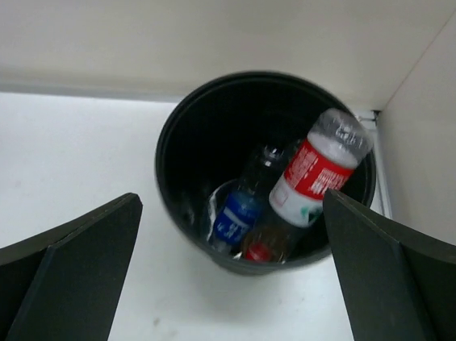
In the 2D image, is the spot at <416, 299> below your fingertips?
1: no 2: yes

2

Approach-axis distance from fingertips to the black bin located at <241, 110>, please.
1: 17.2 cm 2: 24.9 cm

2

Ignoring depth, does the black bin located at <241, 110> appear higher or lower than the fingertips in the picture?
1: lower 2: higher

2

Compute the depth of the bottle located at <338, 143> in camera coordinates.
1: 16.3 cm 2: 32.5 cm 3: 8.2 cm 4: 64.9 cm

2

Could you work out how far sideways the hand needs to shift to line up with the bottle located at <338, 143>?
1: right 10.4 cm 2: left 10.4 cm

1

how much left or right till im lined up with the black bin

right 0.6 cm

